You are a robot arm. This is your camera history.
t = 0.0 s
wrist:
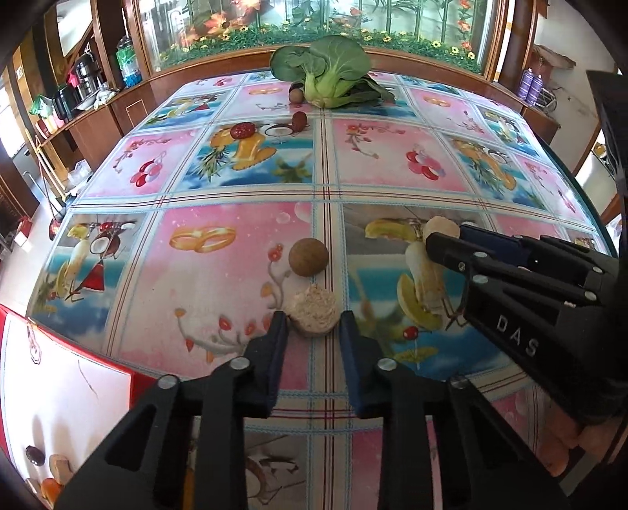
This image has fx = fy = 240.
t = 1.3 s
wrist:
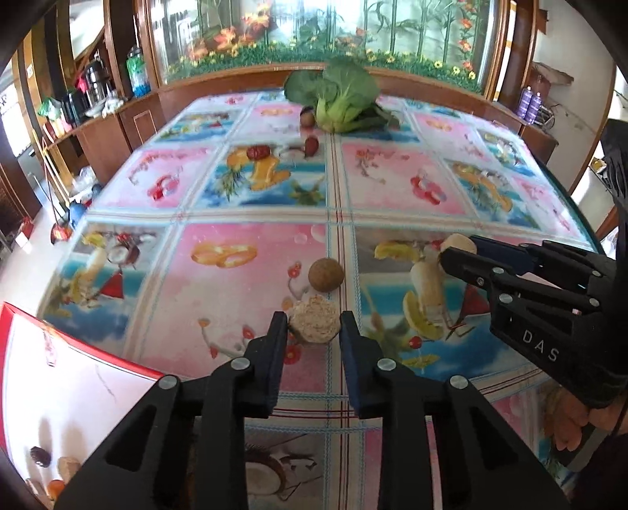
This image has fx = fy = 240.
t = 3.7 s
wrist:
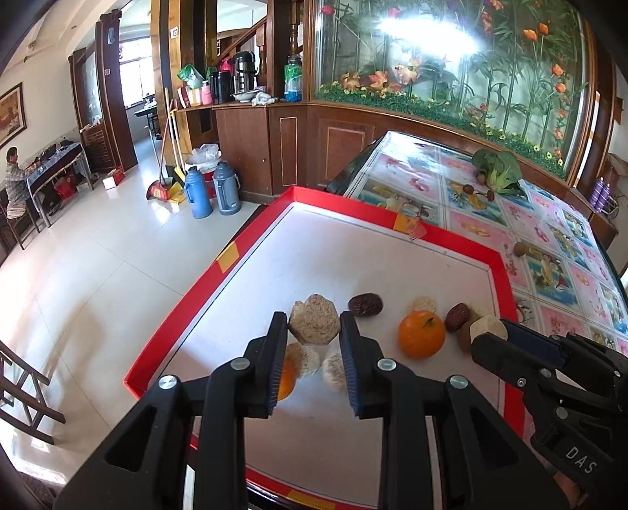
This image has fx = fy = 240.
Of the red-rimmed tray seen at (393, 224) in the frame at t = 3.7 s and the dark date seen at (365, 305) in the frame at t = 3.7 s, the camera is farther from the red-rimmed tray.
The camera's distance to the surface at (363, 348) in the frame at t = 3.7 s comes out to 9 centimeters.
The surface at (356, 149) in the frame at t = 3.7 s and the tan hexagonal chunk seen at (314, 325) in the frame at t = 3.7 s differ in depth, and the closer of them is the tan hexagonal chunk seen at (314, 325) in the frame at t = 3.7 s.
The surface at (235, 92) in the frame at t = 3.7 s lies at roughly 127 centimeters from the camera.
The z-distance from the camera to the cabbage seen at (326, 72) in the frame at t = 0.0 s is 23 centimeters.
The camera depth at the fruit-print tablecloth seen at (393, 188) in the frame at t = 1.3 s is 23 centimeters.
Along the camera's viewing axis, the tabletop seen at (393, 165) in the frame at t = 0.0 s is 20 centimeters out.
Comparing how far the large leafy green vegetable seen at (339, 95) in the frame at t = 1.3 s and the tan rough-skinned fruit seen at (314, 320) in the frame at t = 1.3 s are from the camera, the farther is the large leafy green vegetable.
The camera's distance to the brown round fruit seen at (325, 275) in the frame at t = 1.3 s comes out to 15 centimeters.
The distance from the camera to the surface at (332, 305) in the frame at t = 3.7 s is 12 centimeters.
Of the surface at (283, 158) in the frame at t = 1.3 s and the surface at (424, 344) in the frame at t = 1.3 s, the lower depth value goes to the surface at (424, 344) in the frame at t = 1.3 s.
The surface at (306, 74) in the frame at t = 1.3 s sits 25 centimeters from the camera.
